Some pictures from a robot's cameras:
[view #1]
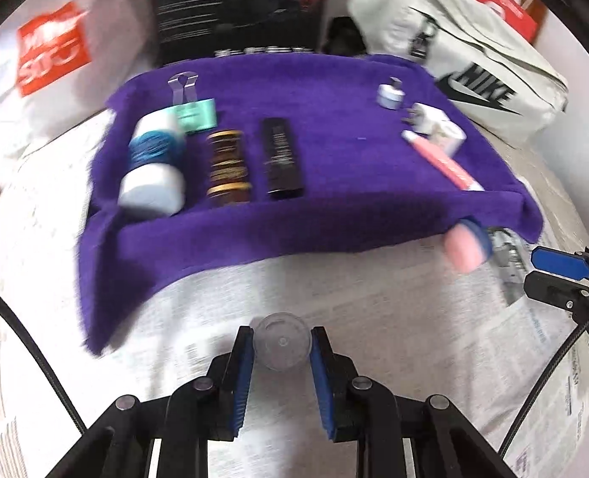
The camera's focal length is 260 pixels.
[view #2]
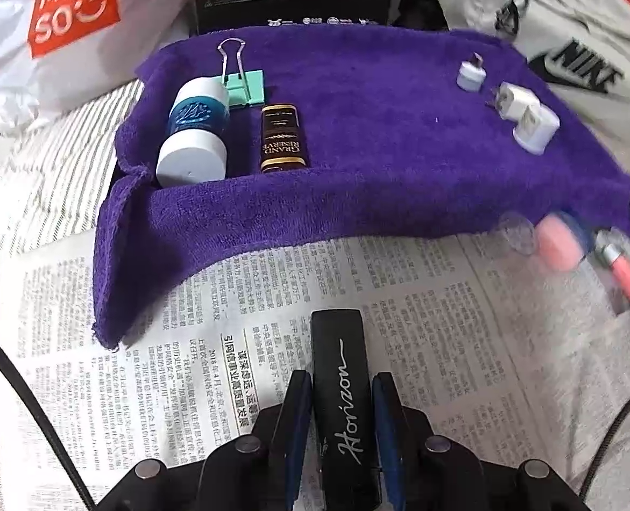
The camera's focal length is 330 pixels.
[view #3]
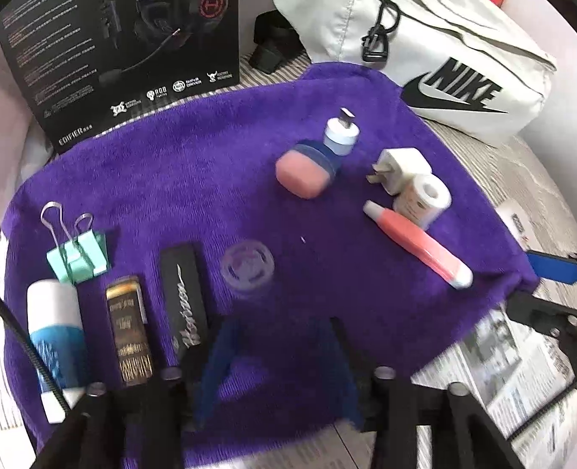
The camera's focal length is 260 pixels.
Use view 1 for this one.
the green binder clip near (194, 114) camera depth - 182 millimeters
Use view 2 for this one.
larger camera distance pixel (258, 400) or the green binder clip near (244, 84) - the green binder clip near (244, 84)
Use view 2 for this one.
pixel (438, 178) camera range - 134 millimeters
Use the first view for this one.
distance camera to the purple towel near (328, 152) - 189 millimeters
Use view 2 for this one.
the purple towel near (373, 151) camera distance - 190 millimeters
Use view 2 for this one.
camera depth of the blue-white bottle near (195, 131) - 146 millimeters
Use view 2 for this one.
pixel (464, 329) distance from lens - 135 millimeters
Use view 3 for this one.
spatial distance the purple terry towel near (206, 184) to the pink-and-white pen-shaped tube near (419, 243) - 144 millimeters
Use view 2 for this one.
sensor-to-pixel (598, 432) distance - 100 millimeters
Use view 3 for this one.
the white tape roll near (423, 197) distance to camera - 144 millimeters
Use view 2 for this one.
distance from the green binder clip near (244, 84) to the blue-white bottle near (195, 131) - 85 millimeters
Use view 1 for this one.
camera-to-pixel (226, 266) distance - 138 millimeters
